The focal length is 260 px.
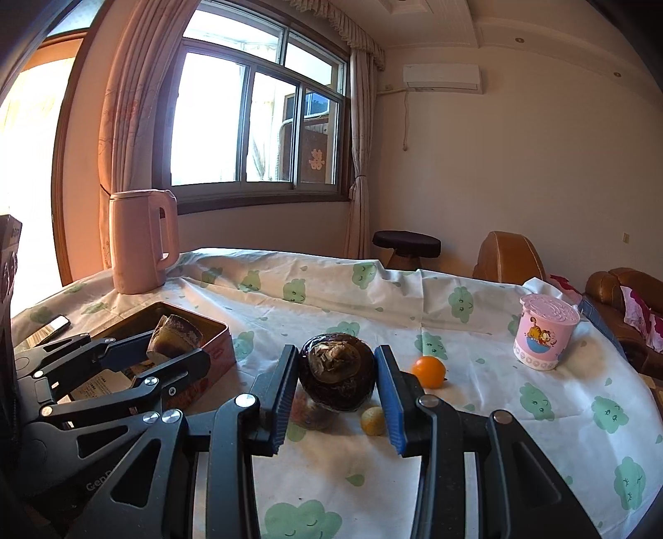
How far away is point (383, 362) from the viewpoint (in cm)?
10.4

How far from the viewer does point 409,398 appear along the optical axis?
0.079m

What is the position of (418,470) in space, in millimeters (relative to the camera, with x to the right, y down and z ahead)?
(67, 147, 155)

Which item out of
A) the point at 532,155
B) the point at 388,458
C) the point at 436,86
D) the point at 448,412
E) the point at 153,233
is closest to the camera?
the point at 448,412

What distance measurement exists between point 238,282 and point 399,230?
217.1 centimetres

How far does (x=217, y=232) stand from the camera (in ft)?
4.341

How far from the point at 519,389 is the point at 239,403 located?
1.028 ft

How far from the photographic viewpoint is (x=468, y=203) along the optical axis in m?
2.060

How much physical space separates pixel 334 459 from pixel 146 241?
516 mm

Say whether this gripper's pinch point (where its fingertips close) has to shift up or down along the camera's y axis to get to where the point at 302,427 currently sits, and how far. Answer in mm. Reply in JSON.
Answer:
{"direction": "down", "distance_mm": 81}

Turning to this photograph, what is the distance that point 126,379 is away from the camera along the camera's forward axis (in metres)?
0.207

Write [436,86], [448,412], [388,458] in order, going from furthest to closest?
[436,86] > [388,458] > [448,412]

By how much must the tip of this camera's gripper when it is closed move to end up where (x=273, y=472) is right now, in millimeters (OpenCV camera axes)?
(-48, 107, 24)

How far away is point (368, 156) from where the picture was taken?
2.216 meters

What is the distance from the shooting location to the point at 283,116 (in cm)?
161.3

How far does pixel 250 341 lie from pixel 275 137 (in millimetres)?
1787

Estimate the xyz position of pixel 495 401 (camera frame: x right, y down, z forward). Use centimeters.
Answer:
(17.9, 12.9, 21.9)

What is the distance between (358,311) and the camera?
1.335 ft

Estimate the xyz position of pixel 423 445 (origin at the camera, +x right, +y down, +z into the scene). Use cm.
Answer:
(2.7, 4.9, 6.3)

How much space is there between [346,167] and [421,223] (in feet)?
3.015

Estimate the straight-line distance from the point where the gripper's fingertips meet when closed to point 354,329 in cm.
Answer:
24.1

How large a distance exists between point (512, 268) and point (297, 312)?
112.9 cm

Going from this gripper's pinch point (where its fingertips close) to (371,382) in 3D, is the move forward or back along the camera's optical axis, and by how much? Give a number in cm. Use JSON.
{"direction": "back", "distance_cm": 2.1}

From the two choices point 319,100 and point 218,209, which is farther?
point 319,100

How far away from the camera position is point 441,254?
234.2cm

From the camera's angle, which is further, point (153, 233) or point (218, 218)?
point (218, 218)

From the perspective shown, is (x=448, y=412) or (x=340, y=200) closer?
(x=448, y=412)
